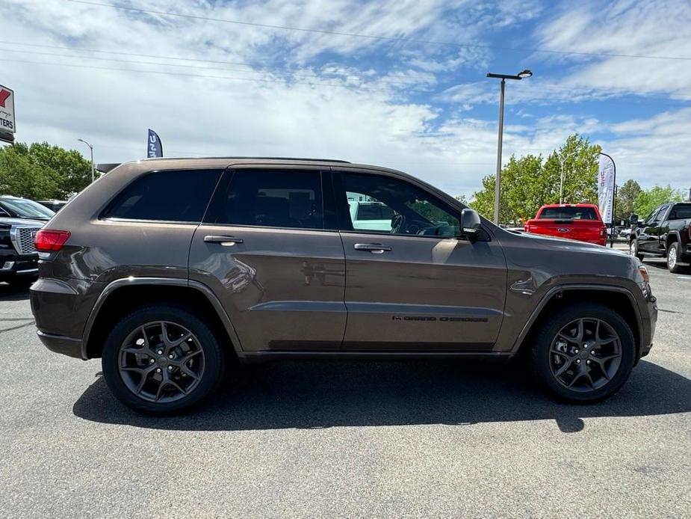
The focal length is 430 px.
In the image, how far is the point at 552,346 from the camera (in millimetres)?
3266

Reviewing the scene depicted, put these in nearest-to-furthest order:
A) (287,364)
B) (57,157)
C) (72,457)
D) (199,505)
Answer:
(199,505)
(72,457)
(287,364)
(57,157)

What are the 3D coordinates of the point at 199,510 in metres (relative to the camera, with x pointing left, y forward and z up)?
(0.72, 2.11, -1.24)

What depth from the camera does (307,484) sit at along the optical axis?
7.62 feet

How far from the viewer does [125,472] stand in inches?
94.9

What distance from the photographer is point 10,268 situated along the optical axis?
724 cm

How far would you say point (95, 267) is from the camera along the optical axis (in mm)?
2955

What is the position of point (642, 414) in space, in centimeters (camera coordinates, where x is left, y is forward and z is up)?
(-222, 317, -115)

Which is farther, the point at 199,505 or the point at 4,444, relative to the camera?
the point at 4,444

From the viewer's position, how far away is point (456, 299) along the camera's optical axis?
312 cm

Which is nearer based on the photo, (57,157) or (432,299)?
(432,299)

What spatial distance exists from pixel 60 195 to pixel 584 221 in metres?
64.1

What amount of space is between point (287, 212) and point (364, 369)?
1.79 m

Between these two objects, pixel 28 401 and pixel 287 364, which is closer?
pixel 28 401

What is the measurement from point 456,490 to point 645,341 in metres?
2.13

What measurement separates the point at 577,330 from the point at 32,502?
11.9 ft

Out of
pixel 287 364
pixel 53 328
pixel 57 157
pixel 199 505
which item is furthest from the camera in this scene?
pixel 57 157

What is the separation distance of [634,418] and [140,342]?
3795mm

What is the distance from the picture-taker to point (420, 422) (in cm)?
303

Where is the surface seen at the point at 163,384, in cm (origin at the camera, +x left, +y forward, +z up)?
(130, 304, -89)

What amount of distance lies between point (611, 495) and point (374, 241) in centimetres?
201

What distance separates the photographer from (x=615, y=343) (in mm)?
3311

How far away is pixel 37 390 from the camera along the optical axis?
3.52m
